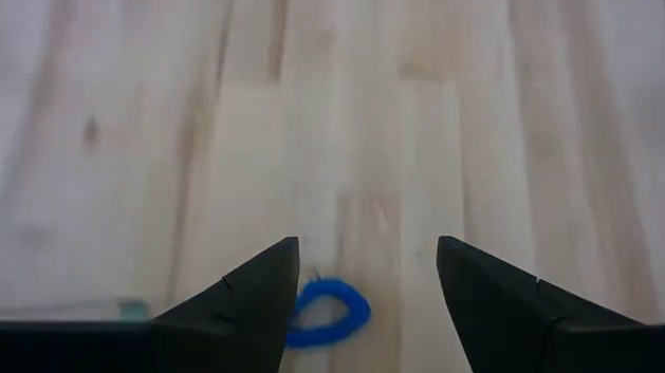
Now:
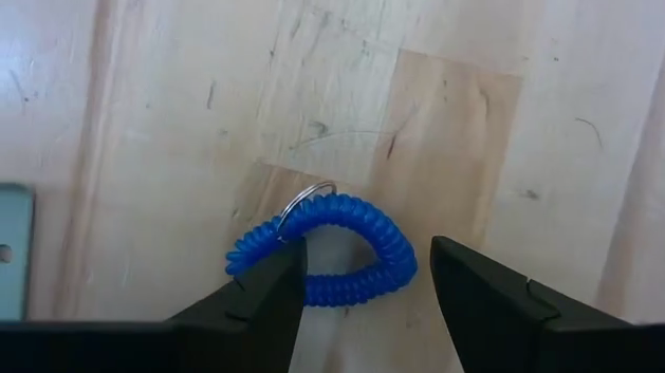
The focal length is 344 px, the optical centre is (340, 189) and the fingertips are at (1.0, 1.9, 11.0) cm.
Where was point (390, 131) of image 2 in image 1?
[340, 234]
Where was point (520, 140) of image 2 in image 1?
[406, 227]
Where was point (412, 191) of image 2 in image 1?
[358, 263]
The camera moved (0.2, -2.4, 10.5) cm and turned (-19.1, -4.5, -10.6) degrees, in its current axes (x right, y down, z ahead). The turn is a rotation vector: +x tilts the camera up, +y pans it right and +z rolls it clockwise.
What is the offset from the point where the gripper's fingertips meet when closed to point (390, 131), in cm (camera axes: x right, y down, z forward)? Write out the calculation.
In image 1: (340, 234)
Lens distortion: small
With the camera's turn undone = (340, 234) rotated by (19.1, 4.5, 10.6) degrees = (370, 120)
Shift in x = 370 - 390 = -20 px
Pixels from centre = 370 - 340 = 30 px
Depth = (focal length * move right - pixels from centre * move ahead) / shift = (344 * 0.2 - 30 * 10.5) / (-20) = (68.8 - 315) / (-20) = -246.2 / (-20) = 12.3 cm
Right of the camera = (x - centre x) * depth / focal length = (390 - 340) * 12.3 / 344 = 1.8 cm
Down from the camera = (y - centre y) * depth / focal length = (131 - 189) * 12.3 / 344 = -2.1 cm
Offset = (right, down, depth) - fingertips = (1.8, -2.1, 12.3) - (1.0, 1.9, 11.0) = (0.8, -4.0, 1.3) cm
Would closing now pinch that exact spot? no
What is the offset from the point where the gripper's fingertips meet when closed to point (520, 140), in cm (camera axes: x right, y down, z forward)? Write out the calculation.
In image 1: (406, 227)
Lens distortion: small
With the camera's turn undone = (406, 227) rotated by (19.1, 4.5, 10.6) degrees = (438, 126)
Shift in x = 438 - 520 = -82 px
Pixels from centre = 438 - 340 = 98 px
Depth = (focal length * move right - pixels from centre * move ahead) / shift = (344 * 0.2 - 98 * 10.5) / (-82) = (68.8 - 1029) / (-82) = -960.2 / (-82) = 11.7 cm
Right of the camera = (x - centre x) * depth / focal length = (520 - 340) * 11.7 / 344 = 6.1 cm
Down from the camera = (y - centre y) * depth / focal length = (140 - 189) * 11.7 / 344 = -1.7 cm
Offset = (right, down, depth) - fingertips = (6.1, -1.7, 11.7) - (1.0, 1.9, 11.0) = (5.1, -3.6, 0.7) cm
Would closing now pinch that exact spot? no
